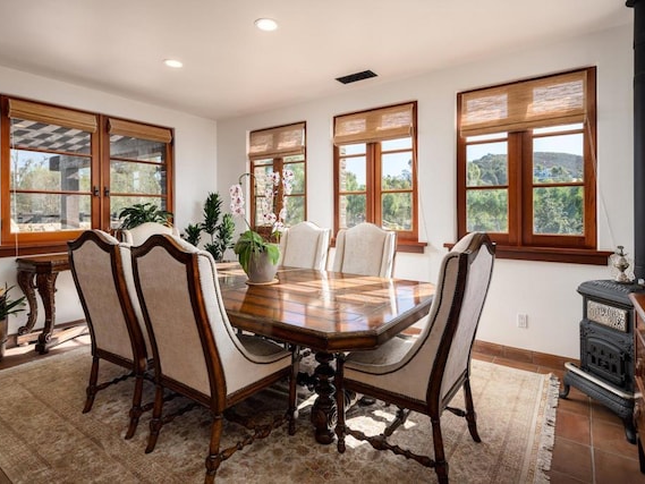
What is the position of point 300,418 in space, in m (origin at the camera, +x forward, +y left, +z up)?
(2.22, 0.12, -1.02)

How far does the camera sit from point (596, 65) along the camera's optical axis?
9.42 ft

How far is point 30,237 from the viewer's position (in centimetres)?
386

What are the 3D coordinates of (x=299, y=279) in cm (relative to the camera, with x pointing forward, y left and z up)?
(278, 16, -27)

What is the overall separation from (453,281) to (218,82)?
11.3ft

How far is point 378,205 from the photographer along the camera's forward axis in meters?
4.15

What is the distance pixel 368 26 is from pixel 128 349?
266cm

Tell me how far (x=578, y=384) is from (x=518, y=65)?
2.52m

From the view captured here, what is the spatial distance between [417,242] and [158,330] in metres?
2.68

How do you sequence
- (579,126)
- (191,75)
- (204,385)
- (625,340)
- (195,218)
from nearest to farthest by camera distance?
(204,385)
(625,340)
(579,126)
(191,75)
(195,218)

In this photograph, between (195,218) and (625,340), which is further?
(195,218)

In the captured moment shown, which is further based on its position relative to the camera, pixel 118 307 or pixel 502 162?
pixel 502 162

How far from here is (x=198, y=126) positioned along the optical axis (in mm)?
5372

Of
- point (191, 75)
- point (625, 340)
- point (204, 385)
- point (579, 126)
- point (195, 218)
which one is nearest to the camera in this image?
point (204, 385)

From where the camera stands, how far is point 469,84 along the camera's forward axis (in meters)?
3.46

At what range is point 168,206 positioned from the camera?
508 cm

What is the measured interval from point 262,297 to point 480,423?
1.42m

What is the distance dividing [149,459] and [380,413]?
1.24 m

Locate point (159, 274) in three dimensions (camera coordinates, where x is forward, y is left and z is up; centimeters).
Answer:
(167, 70, -14)

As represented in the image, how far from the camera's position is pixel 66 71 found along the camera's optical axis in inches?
146

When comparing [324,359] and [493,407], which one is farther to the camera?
[493,407]

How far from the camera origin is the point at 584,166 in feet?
9.82

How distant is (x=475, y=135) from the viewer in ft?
11.2
